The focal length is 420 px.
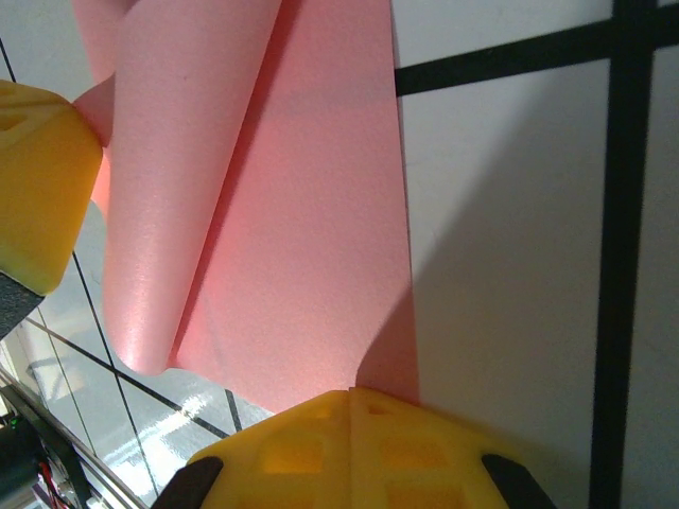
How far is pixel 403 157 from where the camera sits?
0.07 meters

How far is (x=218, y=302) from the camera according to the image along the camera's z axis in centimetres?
11.7

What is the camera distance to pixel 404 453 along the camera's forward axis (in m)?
0.07

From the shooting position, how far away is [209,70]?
0.07 metres

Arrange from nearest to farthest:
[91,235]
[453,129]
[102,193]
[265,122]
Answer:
[453,129] < [265,122] < [102,193] < [91,235]

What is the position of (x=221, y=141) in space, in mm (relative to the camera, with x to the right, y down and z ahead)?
(-23, -23, 81)

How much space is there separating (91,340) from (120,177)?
15.5 cm

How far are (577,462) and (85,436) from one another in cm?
33.2

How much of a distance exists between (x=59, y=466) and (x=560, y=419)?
42.3 centimetres

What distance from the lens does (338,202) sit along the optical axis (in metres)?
0.08

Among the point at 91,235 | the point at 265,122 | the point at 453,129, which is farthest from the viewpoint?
the point at 91,235

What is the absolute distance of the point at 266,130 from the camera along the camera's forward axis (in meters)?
0.08

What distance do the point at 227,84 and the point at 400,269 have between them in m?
0.04

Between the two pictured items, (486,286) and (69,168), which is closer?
(486,286)

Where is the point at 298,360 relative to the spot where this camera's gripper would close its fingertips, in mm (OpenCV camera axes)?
(-12, -10, 9)

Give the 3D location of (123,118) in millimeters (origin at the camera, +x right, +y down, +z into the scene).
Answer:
(-41, -27, 80)

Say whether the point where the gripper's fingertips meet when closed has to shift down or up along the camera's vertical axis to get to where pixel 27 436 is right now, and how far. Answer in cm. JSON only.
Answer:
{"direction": "down", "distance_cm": 13.1}

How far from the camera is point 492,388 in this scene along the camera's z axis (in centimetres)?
7.0

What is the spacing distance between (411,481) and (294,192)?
2.17 inches

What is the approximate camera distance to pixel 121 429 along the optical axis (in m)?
0.23

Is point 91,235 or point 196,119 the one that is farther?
point 91,235

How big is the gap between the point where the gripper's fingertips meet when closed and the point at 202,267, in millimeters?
57

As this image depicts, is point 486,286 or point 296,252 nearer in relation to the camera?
point 486,286

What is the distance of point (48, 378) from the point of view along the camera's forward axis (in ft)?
1.03

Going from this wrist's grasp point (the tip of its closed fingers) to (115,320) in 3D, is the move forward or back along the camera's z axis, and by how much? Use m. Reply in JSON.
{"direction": "forward", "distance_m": 0.023}

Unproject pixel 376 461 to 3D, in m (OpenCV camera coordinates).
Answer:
(0.006, 0.030, 0.063)
